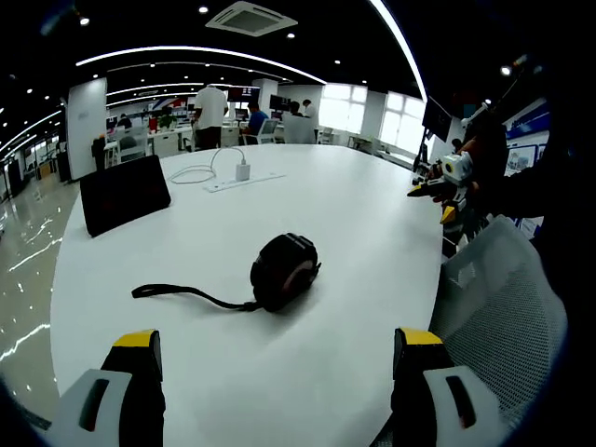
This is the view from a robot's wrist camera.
* **the spot at 206,359 vs the spot at 228,294 nearer:** the spot at 206,359
* **proximity winner the spot at 185,379 vs the spot at 144,297:** the spot at 185,379
* **camera range to the spot at 252,213:** 43.6 centimetres
* **the spot at 185,379 / the spot at 206,359 distance:** 3.5 centimetres
* **straight-line distance the spot at 252,213 to the spot at 228,294:** 22.5 centimetres
